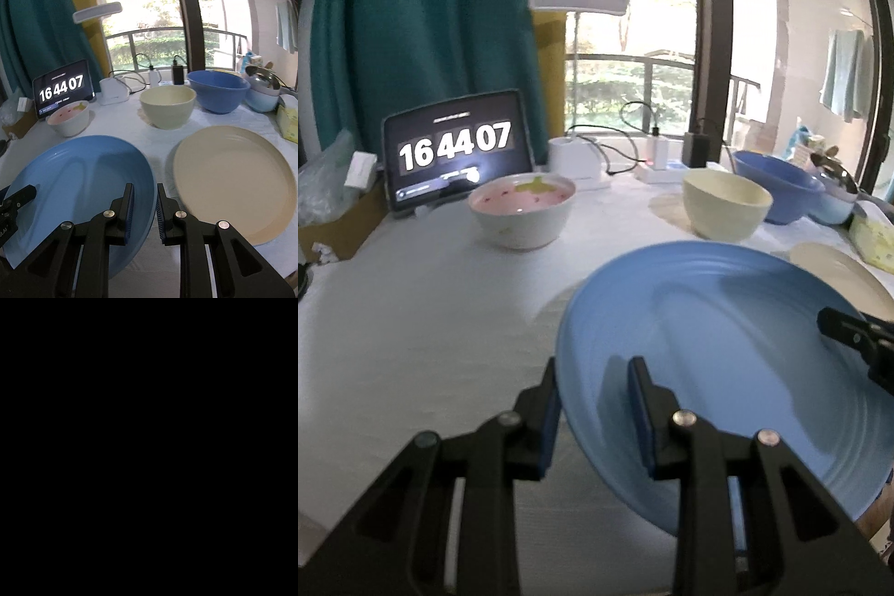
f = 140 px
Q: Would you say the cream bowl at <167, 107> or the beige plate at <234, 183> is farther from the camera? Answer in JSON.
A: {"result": "cream bowl"}
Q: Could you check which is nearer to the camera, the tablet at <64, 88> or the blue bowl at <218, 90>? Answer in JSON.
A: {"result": "blue bowl"}
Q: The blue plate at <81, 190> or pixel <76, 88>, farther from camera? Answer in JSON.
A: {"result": "pixel <76, 88>"}
